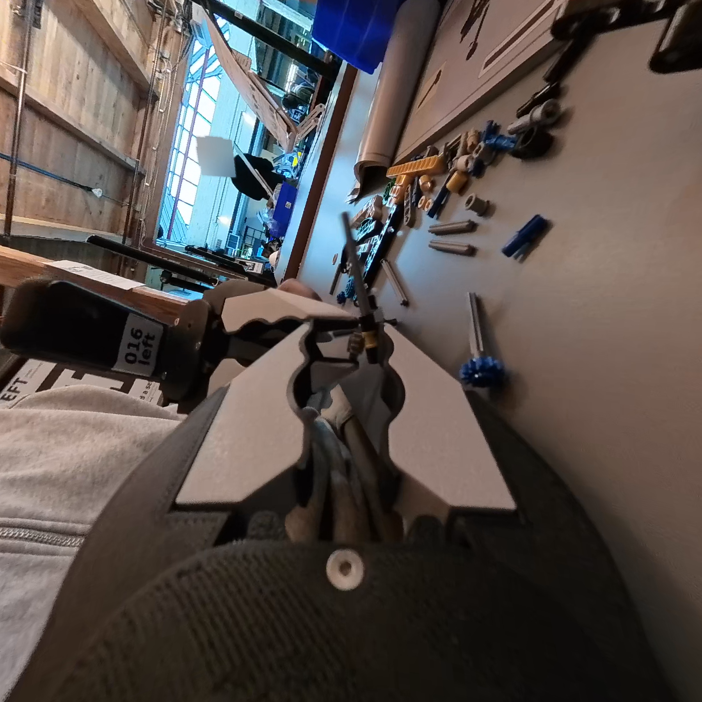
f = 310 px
between the thin grey axle near (354, 267) and the black lego sub-assembly near (693, 34) which is further from camera
Answer in JSON.
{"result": "thin grey axle"}
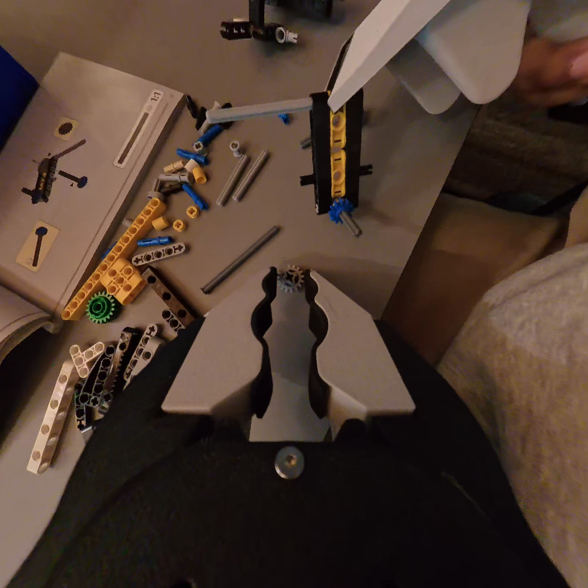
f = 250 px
between the open instruction booklet near (95, 127) and the small grey gear near (291, 279) which is further from camera
Answer in JSON.
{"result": "open instruction booklet"}
